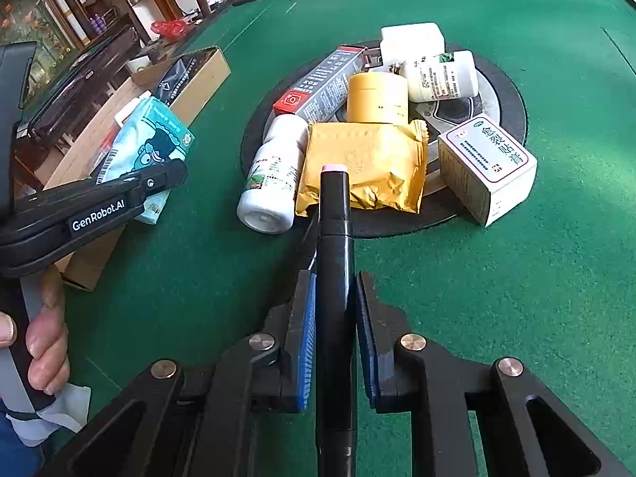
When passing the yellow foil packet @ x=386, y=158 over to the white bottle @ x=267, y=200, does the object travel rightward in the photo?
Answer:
No.
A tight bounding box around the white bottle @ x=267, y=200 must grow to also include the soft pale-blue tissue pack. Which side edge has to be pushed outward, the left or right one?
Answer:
Left.
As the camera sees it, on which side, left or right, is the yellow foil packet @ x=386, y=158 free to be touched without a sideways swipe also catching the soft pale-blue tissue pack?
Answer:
Right.
